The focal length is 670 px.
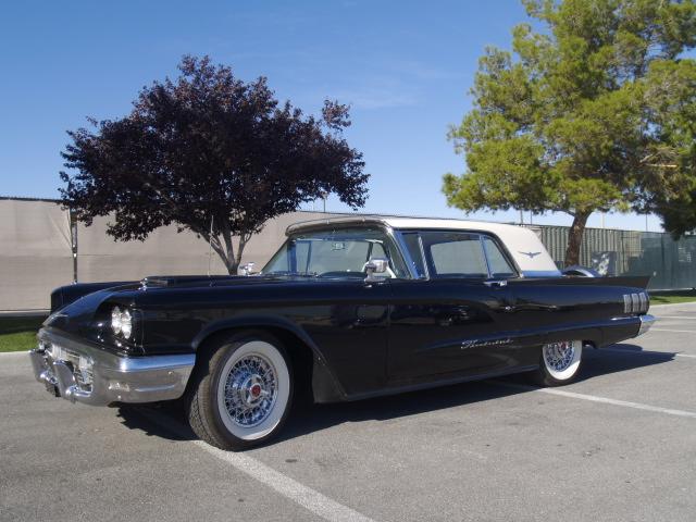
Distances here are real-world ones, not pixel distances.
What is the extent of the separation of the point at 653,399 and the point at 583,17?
16.0 meters

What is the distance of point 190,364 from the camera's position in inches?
161

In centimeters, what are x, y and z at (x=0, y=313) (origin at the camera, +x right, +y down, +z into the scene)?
(-768, 117, 1472)

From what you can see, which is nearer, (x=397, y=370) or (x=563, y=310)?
(x=397, y=370)

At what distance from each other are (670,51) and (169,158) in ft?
50.9

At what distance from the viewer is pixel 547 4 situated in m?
20.2

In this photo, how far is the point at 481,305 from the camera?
557 cm

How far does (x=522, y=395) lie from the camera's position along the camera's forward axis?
6.24m

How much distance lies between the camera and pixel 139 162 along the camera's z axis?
12.3m

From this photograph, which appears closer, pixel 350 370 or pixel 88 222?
pixel 350 370

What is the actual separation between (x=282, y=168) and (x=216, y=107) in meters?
1.62

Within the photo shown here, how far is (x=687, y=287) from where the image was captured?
92.7 ft

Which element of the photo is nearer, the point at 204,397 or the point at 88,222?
the point at 204,397

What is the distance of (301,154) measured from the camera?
12820 mm

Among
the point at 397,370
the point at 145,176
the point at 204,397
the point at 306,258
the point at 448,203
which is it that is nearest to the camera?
the point at 204,397

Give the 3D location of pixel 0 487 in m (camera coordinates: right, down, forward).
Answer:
(-1.96, 1.28, 3.76)

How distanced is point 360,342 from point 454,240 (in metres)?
1.57

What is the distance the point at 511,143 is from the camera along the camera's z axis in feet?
61.6

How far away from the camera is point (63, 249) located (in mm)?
15648

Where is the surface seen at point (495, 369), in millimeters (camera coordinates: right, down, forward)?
(1274, 936, 5758)

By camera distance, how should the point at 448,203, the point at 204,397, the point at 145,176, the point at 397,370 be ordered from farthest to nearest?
the point at 448,203, the point at 145,176, the point at 397,370, the point at 204,397

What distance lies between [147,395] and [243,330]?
0.74 meters

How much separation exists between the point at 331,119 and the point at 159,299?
10220 mm
